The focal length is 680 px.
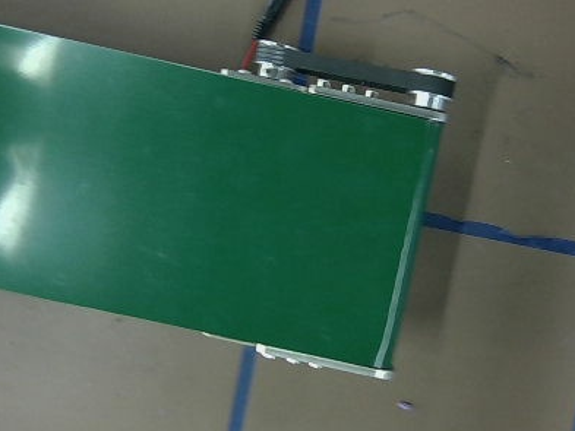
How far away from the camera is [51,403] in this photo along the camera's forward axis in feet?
1.596

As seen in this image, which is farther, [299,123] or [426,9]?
[426,9]

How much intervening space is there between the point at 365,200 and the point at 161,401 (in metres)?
0.211

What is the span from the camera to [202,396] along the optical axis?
0.478 meters

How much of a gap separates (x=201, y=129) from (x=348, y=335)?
0.147 meters

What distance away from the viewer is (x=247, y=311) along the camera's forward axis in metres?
0.399

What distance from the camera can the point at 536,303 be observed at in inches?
17.92

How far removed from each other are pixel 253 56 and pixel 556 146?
0.701 ft

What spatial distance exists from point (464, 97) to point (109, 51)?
0.744ft

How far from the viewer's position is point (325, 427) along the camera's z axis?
1.552ft

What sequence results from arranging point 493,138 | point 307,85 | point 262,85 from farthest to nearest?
point 493,138 > point 307,85 > point 262,85

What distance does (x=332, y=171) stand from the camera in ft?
1.283

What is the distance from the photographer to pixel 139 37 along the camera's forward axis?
0.462 m

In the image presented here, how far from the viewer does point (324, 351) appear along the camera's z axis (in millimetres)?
397

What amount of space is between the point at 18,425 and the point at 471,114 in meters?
0.381

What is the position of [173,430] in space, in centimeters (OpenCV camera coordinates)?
(-7.9, 15.0, 48.1)

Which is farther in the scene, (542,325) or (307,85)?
(542,325)

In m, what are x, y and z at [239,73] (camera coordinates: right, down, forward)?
(-0.028, -0.084, 0.404)

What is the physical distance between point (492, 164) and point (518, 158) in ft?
0.060

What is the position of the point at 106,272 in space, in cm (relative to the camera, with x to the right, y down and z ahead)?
(-10.5, 3.3, 40.5)

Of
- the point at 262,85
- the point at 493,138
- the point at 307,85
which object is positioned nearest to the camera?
the point at 262,85

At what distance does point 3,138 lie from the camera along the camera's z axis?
40.6cm

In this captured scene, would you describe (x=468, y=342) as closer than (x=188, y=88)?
No
